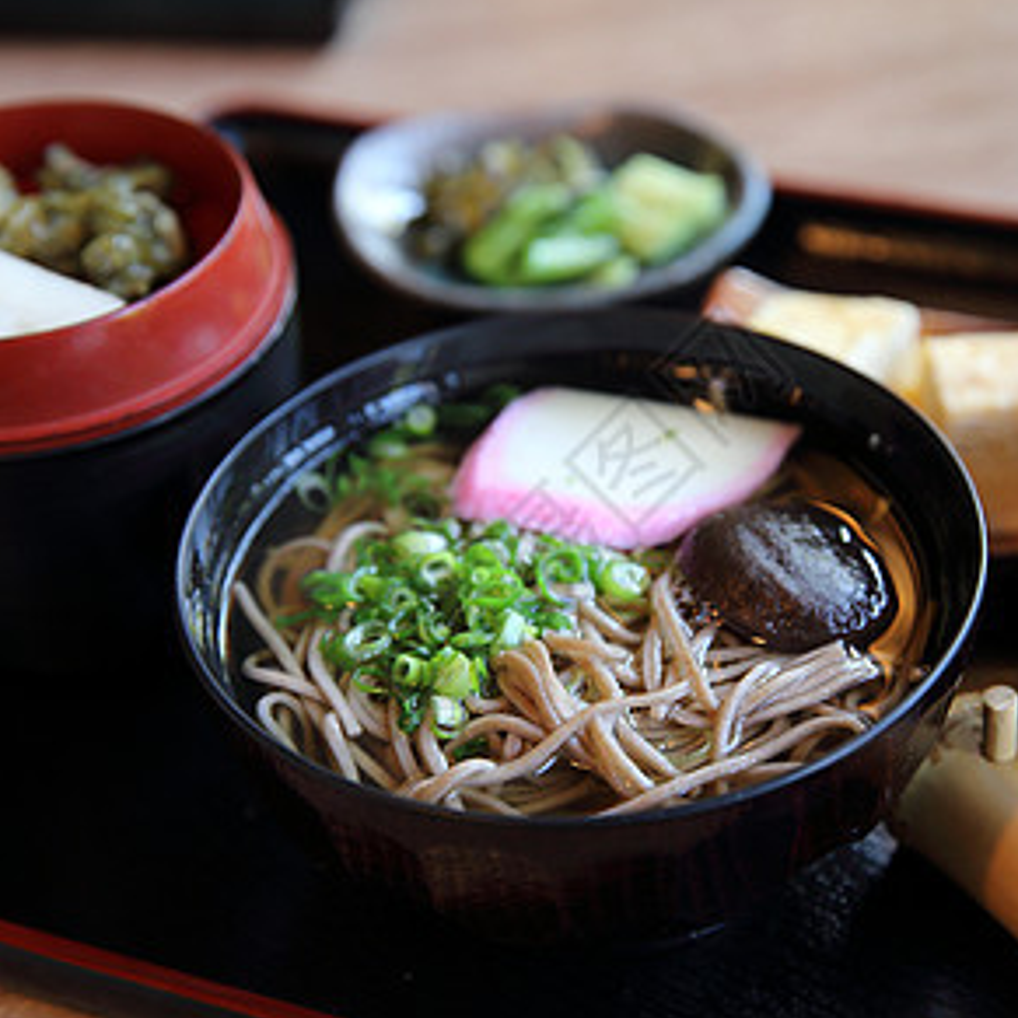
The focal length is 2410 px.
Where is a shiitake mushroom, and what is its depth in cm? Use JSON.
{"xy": [788, 575], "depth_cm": 43.6}
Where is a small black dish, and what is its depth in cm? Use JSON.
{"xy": [613, 848], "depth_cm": 38.7}
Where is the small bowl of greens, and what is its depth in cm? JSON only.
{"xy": [547, 208], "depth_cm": 62.5}
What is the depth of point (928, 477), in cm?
44.8
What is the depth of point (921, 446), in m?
0.450
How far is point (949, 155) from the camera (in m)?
0.669
